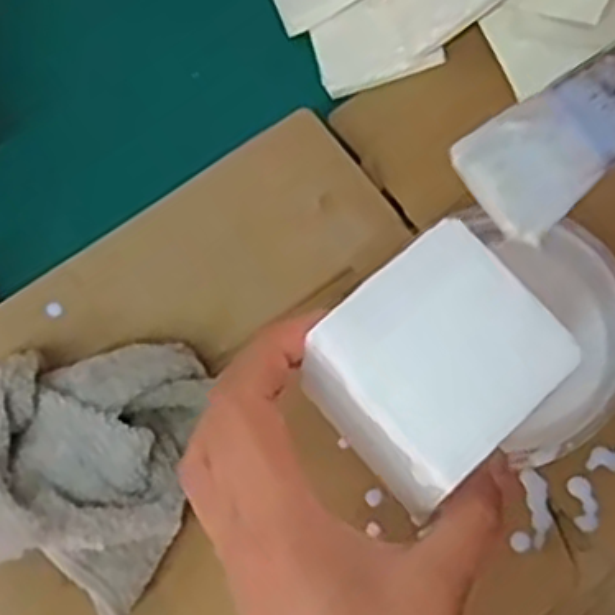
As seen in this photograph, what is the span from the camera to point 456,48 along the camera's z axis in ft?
1.70

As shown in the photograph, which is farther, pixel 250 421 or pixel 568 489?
pixel 568 489

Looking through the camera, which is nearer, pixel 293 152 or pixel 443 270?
pixel 443 270

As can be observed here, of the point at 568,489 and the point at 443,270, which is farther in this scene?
the point at 568,489

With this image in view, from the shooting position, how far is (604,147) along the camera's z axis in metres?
0.31

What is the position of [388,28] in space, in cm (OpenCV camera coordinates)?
(4.5, -15.8, 53.2)

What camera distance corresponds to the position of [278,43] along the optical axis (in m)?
0.55

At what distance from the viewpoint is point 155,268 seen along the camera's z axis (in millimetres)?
498

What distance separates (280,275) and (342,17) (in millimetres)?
159

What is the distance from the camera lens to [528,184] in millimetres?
310

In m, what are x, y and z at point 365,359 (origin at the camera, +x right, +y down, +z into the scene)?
(0.019, 0.016, 0.303)

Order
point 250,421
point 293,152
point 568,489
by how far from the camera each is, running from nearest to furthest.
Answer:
point 250,421, point 568,489, point 293,152

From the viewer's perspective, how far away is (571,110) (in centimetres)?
31.3

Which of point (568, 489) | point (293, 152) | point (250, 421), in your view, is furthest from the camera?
point (293, 152)

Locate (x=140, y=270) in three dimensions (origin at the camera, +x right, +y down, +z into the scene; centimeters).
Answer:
(-8.1, -2.0, 49.7)

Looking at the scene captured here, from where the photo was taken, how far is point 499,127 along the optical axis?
0.32 metres

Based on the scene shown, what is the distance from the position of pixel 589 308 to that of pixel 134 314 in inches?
8.77

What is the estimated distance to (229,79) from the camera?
1.814 feet

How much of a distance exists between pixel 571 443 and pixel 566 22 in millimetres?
232

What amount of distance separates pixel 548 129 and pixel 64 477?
249 millimetres

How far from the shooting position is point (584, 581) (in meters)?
0.41

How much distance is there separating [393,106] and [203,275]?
0.463 feet

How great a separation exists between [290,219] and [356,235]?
35 millimetres
